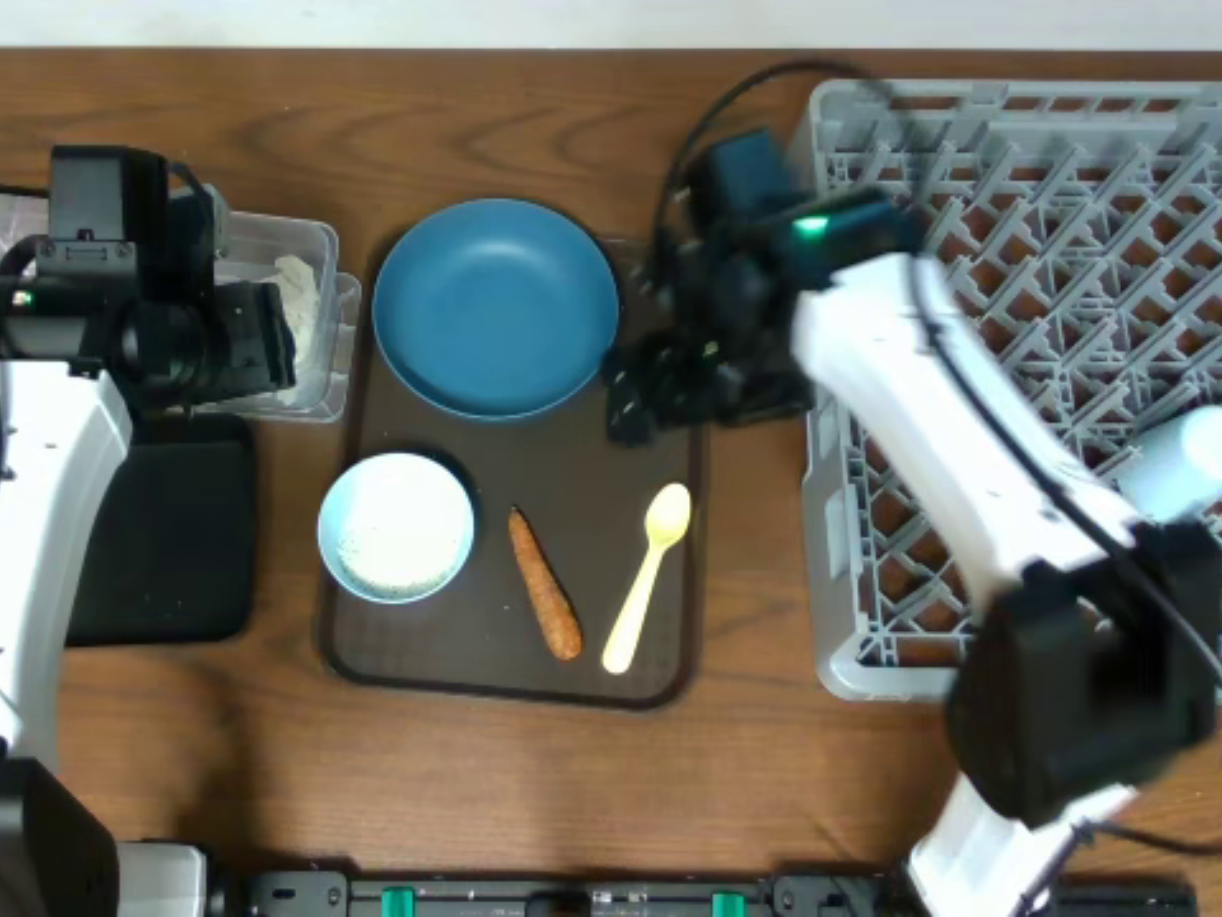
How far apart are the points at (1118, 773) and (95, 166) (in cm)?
53.9
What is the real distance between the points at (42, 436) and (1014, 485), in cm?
40.4
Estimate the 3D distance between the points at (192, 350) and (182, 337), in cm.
1.4
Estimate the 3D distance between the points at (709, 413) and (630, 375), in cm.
5.7
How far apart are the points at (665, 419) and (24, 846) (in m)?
0.452
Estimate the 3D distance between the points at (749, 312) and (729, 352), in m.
0.102
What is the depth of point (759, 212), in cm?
64.1
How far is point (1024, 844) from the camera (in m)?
0.537
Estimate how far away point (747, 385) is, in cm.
70.2
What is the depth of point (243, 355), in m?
0.698
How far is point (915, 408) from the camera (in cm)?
51.0
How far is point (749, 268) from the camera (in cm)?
58.2
